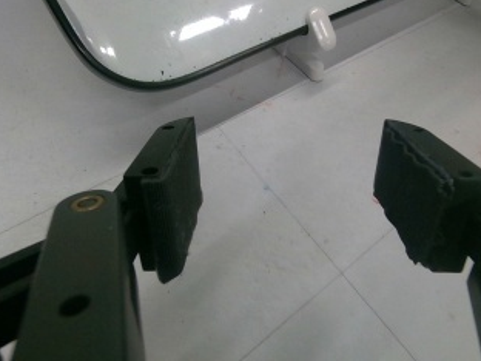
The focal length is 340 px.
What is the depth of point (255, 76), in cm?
19.7
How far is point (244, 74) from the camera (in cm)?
19.6
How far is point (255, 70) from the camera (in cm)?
19.9
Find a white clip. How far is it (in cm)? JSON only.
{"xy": [316, 42], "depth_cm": 17.6}
